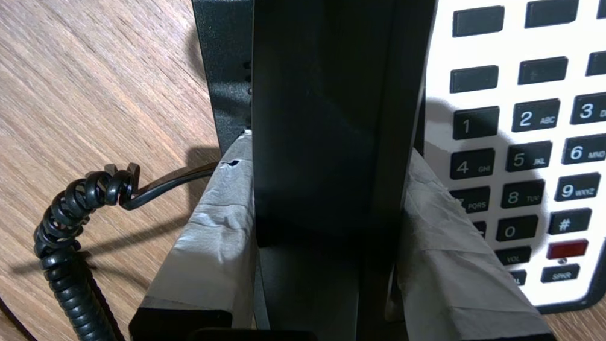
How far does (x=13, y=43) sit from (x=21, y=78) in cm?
1.5

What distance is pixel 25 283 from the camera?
203 millimetres

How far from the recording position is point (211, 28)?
5.71 inches

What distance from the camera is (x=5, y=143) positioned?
0.177 m

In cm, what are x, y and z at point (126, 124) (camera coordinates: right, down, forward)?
(-8.1, -2.1, 17.5)

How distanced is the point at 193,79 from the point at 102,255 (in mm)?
106

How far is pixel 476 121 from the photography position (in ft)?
0.456

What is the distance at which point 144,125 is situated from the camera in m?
0.175

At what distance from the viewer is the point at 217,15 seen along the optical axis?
14.3 centimetres

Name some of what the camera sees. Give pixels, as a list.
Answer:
- phone handset [320,95]

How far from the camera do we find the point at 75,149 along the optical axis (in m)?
0.180

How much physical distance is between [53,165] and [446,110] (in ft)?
0.576

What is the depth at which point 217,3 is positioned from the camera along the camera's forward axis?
0.462 ft

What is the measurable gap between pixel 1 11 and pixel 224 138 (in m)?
0.106

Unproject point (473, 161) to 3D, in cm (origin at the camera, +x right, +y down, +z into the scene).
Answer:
(6.2, -0.3, 14.6)
